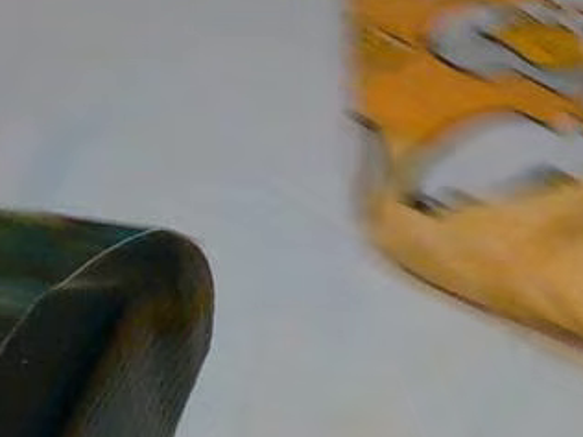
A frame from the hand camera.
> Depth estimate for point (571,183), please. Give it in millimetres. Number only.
361
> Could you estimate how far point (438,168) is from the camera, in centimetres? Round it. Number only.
41
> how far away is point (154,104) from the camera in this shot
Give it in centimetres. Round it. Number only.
50
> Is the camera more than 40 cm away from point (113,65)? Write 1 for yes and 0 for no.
1
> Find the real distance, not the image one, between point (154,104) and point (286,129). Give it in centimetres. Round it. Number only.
9
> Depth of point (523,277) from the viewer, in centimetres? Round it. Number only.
31
